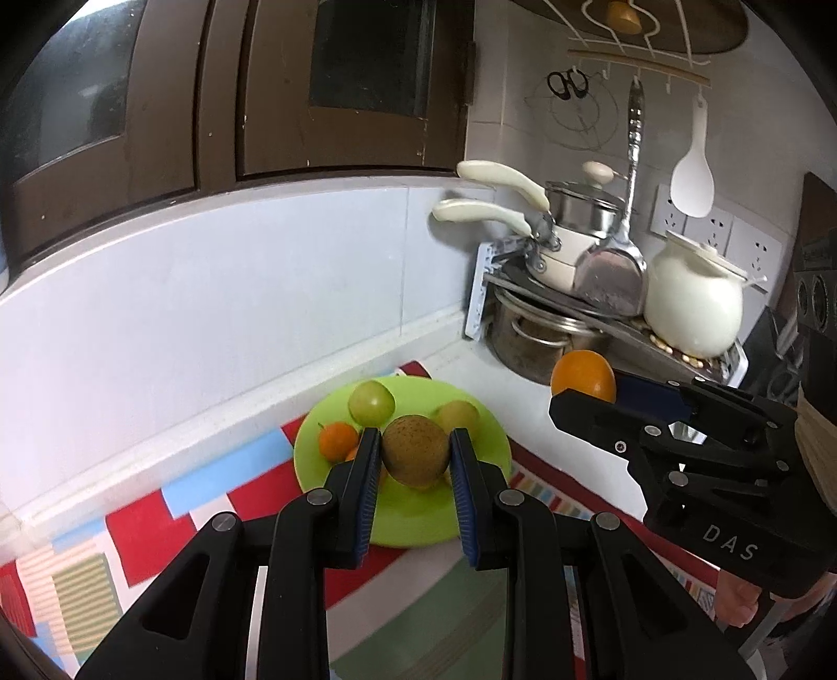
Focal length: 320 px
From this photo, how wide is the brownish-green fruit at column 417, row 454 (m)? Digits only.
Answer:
0.023
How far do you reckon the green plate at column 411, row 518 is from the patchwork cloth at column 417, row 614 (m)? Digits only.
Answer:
0.090
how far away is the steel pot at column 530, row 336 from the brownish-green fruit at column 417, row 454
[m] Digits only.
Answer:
0.345
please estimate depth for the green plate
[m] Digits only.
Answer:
0.259
